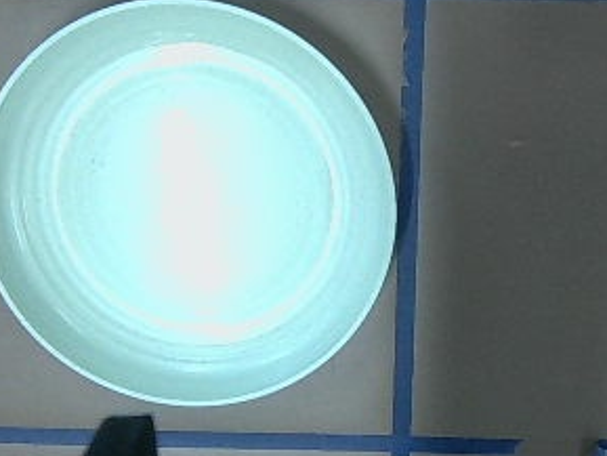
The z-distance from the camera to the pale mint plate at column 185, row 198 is 0.479 m.
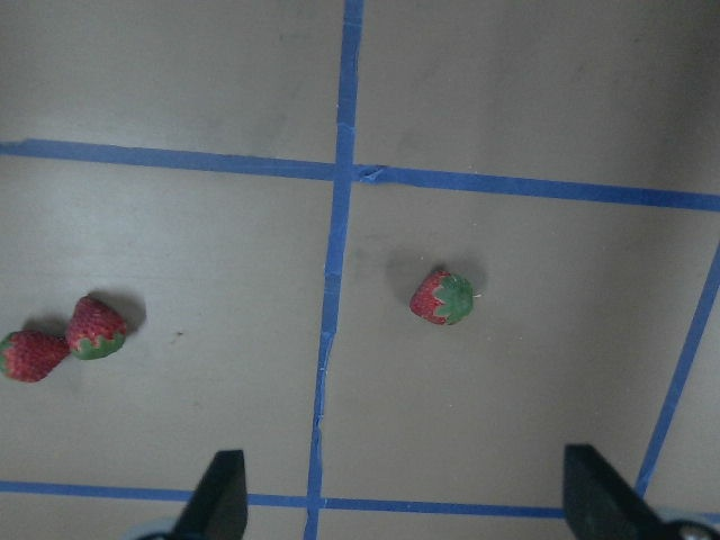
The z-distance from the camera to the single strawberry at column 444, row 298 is 0.294 m.
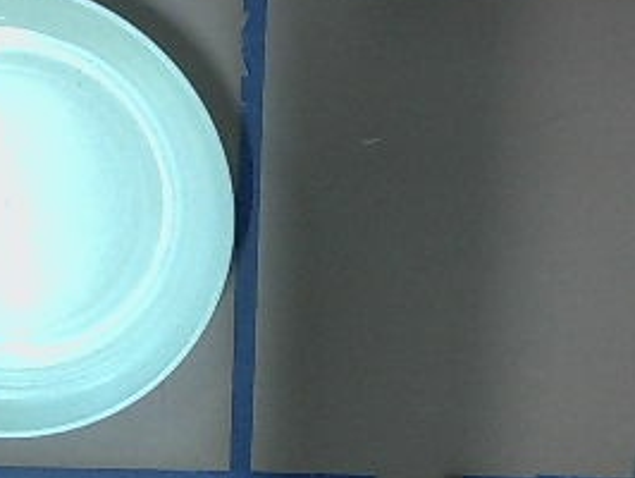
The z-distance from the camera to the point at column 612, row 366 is 0.517 m.
